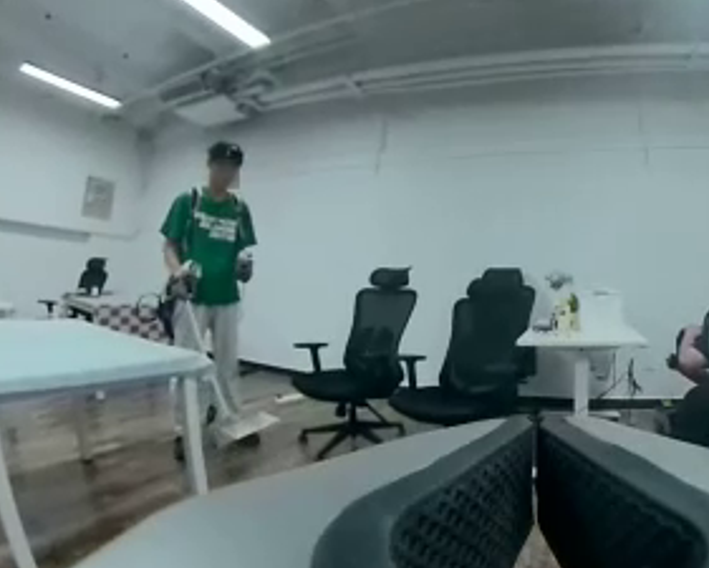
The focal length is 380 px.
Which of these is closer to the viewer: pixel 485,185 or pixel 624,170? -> pixel 624,170
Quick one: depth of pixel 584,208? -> 2.49 meters
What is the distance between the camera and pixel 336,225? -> 3.87 meters
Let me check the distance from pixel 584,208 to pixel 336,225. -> 2.34 meters
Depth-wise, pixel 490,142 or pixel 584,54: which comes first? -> pixel 584,54
